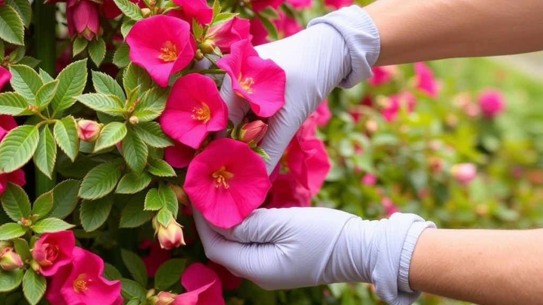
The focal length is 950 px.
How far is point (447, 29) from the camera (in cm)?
92.1
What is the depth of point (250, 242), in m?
0.842
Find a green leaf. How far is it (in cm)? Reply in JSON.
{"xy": [70, 84], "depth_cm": 77.0}
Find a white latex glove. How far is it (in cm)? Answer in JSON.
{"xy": [312, 70], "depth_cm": 86.5}
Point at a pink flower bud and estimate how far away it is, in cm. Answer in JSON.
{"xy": [169, 234], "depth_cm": 75.4}
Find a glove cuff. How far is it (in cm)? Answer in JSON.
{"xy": [355, 40], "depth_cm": 88.2}
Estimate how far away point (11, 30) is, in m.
0.785
